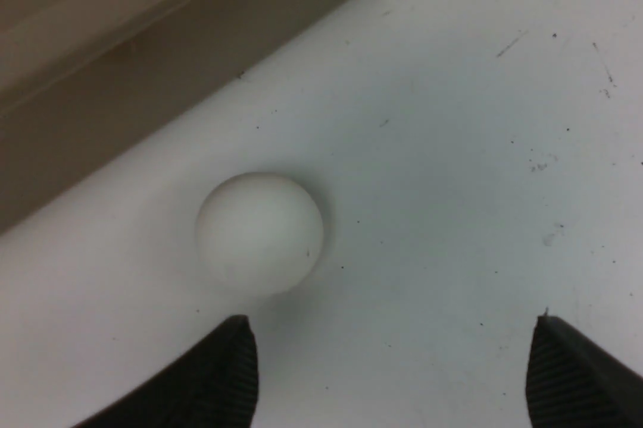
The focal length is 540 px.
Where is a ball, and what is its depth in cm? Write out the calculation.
Position in the image: (260, 220)
Edges: (199, 213), (319, 253)
Size in the image = sqrt((319 - 199)^2 + (253 - 213)^2) = 126 px
Physical size: about 3.8 cm
Depth = focal length * physical size / size in the image = 540 * 3.8 / 126 = 16.3 cm
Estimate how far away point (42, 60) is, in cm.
10.9
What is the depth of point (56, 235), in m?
0.18
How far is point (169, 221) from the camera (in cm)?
18.9
